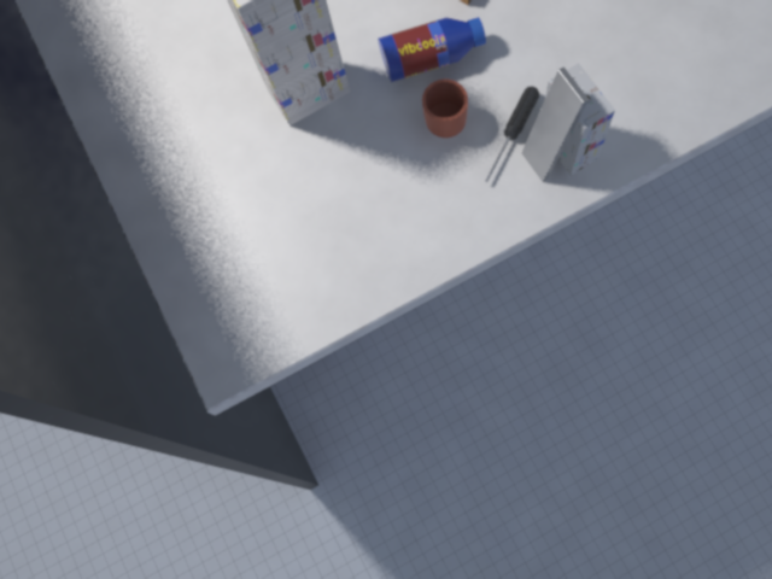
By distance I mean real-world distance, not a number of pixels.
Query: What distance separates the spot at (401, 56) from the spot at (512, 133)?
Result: 15 cm.
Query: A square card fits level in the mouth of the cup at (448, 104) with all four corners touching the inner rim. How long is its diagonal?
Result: 4 cm.
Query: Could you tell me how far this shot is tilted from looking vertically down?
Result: 17°.
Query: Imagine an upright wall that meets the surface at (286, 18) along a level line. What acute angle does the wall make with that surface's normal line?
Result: 90°.
